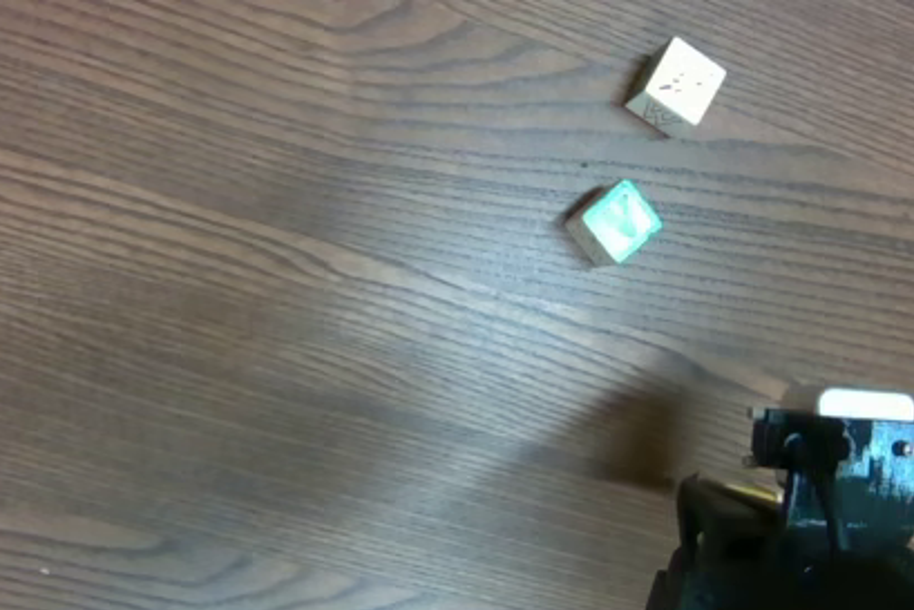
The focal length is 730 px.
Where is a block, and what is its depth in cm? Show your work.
Location: (682, 79)
Edges: (645, 68), (707, 109)
Apparent size = sqrt((707 - 645)^2 + (109 - 68)^2) = 74 px
Physical size: about 3.5 cm
Depth = focal length * physical size / apparent size = 730 * 3.5 / 74 = 34.5 cm
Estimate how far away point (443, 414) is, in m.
0.37
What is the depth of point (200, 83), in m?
0.34
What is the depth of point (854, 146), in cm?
38.5
